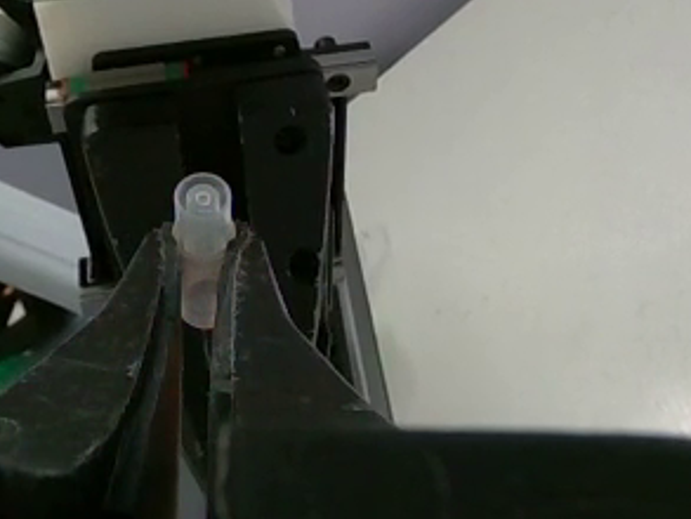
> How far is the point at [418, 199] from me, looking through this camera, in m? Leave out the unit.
0.721
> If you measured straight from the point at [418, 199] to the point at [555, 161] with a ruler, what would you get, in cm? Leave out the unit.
12.0
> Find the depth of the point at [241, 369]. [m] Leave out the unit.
0.092
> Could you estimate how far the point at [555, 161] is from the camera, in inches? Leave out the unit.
25.2
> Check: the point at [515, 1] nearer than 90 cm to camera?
Yes
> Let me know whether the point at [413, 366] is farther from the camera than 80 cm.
No
